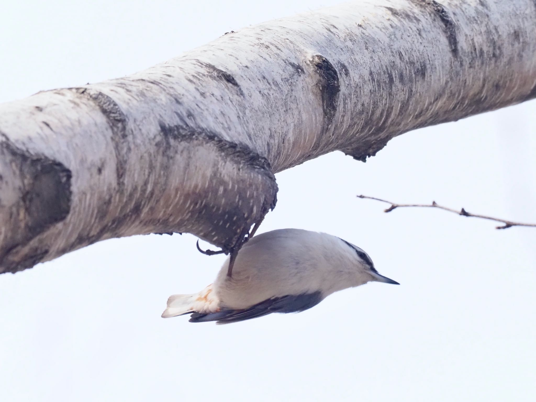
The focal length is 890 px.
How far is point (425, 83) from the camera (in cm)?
45.0
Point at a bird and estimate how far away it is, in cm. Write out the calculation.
Location: (277, 278)
Edge pixels: (162, 313), (366, 254)
Size in pixels = √((366 − 162)² + (313 − 254)²) = 212 px
Physical size ≈ 11.8 cm
Distance = focal length × physical size / size in pixels = 890 × 11.8 / 212 = 49.5 cm
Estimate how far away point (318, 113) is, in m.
0.40
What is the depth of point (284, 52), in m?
0.40
